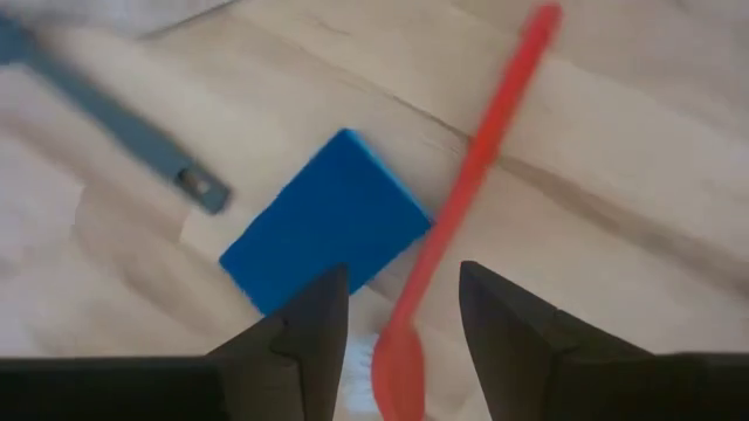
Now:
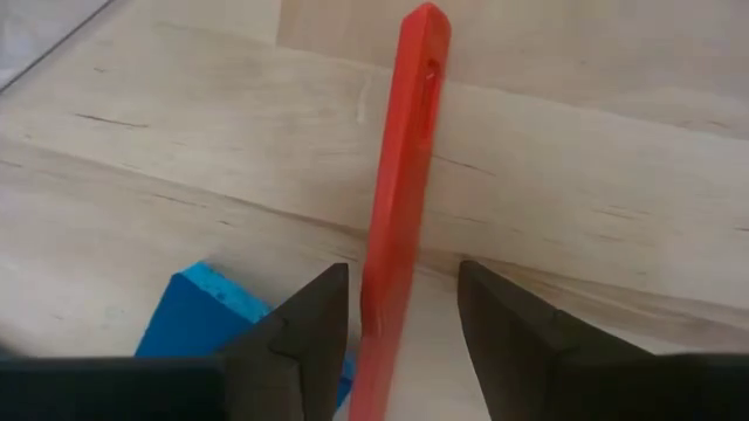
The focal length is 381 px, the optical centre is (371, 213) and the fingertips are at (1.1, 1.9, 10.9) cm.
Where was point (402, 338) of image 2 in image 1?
[471, 208]
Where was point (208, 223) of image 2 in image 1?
[364, 104]
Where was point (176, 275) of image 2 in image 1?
[340, 133]
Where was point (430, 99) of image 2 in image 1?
[535, 58]
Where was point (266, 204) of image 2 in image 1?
[406, 100]
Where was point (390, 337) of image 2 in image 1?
[463, 205]
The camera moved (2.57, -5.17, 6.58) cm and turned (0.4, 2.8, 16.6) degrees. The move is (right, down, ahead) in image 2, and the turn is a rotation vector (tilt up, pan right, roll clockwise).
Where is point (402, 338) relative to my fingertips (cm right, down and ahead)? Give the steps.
In image 1: (471, 208)
Lens distortion: small
Corrected for the turn = (471, 208) rotated by (-0.4, -2.8, -16.6) degrees = (446, 185)
Parallax in y = 185 − 338 = -153 px
Pixels from centre = 185 − 213 = -28 px
Depth = (focal length × move down − pixels from centre × move ahead) ÷ parallax = (381 × (-5.17) − (-28) × 6.58) ÷ (-153) = (-1969.77 − (-184.24)) ÷ (-153) = -1785.53 ÷ (-153) = 11.7 cm
Right of the camera = (x − centre x) × depth ÷ focal length = (402 − 371) × 11.7 ÷ 381 = 1.0 cm
Down from the camera = (y − centre y) × depth ÷ focal length = (338 − 213) × 11.7 ÷ 381 = 3.8 cm
Offset = (right, down, depth) − fingertips = (1.0, 3.8, 11.7) − (1.1, 1.9, 10.9) = (-0.1, 1.9, 0.8) cm
Would the fingertips close on that exact spot? no
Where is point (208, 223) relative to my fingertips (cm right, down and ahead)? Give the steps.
In image 1: (364, 104)
Lens distortion: small
Corrected for the turn = (364, 104) rotated by (-0.4, -2.8, -16.6) degrees = (315, 116)
Parallax in x = 315 − 208 = 107 px
Pixels from centre = 315 − 371 = -56 px
Depth = (focal length × move right − pixels from centre × move ahead) ÷ parallax = (381 × 2.57 − (-56) × 6.58) ÷ 107 = (979.17 − (-368.48)) ÷ 107 = 1347.65 ÷ 107 = 12.6 cm
Right of the camera = (x − centre x) × depth ÷ focal length = (208 − 371) × 12.6 ÷ 381 = -5.4 cm
Down from the camera = (y − centre y) × depth ÷ focal length = (223 − 213) × 12.6 ÷ 381 = 0.3 cm
Offset = (right, down, depth) − fingertips = (-5.4, 0.3, 12.6) − (1.1, 1.9, 10.9) = (-6.5, -1.6, 1.7) cm
Would the fingertips close on that exact spot? no
